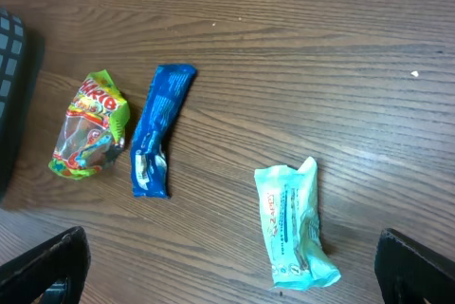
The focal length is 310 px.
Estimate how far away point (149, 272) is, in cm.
40.4
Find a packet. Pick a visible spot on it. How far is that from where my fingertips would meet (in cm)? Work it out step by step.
Where the fingertips would meet: pixel (229, 244), depth ≈ 9.5 cm
Packet: pixel (303, 270), depth ≈ 27.9 cm
Ahead = object depth − fingertip depth = 27.9 − 9.5 = 18.4 cm
Right of the fingertips ≈ 6.7 cm
Down from the fingertips ≈ 9.1 cm
Straight-line distance = √(ahead² + right² + down²) = √(18.4² + 6.7² + 9.1²) = 21.6 cm
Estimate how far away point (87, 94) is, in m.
0.434
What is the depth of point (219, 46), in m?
0.405
